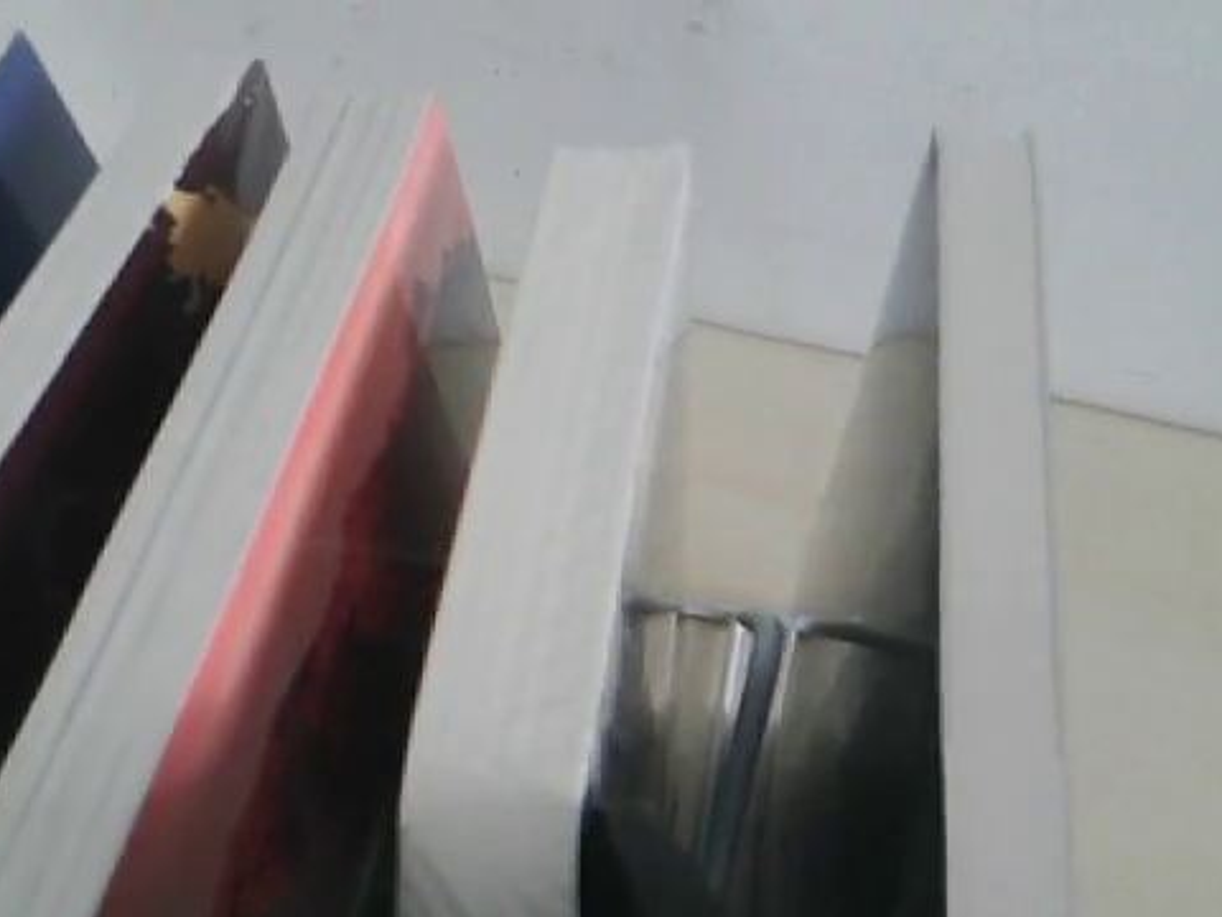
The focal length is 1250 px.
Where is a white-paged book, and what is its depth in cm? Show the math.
Position in the image: (530, 673)
Endpoints: (425, 672), (610, 694)
Size in the image = √((610 − 425)² + (694 − 672)²) = 186 px
Physical size ≈ 1.7 cm
Distance = focal length × physical size / size in the image = 1250 × 1.7 / 186 = 11.4 cm
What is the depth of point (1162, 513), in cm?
35.9
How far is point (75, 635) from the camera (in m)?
0.132
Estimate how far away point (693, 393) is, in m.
0.400
